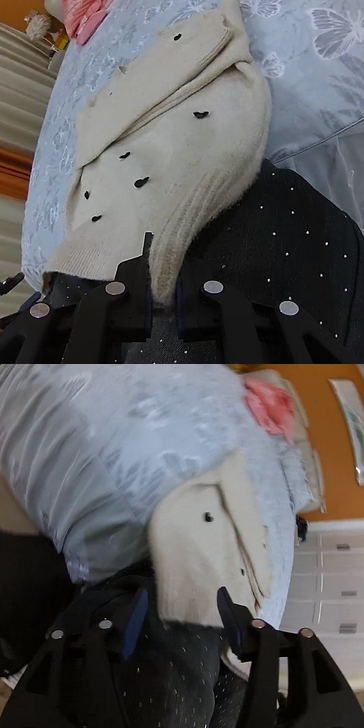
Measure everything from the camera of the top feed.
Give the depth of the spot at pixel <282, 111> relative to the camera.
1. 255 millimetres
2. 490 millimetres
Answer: 1.
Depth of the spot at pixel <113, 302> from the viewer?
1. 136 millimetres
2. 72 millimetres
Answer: 2.
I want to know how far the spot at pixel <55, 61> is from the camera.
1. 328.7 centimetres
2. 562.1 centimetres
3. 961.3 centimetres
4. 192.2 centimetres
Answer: 4.
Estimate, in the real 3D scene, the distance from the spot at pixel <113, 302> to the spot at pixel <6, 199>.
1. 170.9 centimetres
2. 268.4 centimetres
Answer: 1.
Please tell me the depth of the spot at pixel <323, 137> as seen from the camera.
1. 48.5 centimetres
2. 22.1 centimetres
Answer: 2.
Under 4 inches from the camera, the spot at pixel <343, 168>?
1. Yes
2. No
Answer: 2.
